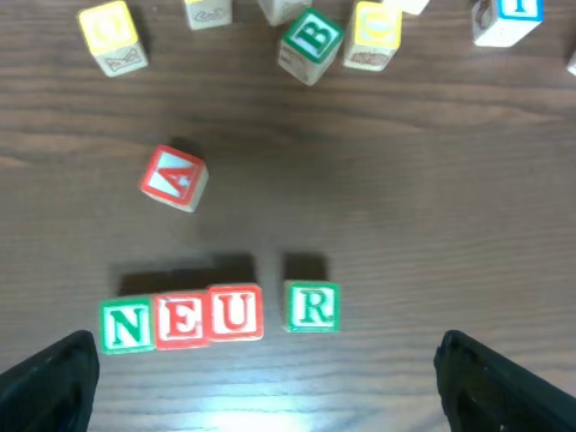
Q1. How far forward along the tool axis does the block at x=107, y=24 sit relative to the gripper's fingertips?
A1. 192 millimeters

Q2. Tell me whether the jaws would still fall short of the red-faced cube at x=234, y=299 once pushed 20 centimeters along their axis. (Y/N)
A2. N

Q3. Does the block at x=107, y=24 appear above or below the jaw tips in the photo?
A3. above

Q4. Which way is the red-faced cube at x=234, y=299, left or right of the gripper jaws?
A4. left

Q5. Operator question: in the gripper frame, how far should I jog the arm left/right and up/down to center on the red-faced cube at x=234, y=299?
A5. 16 millimeters to the left, 68 millimeters down

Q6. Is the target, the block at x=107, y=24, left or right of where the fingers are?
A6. left

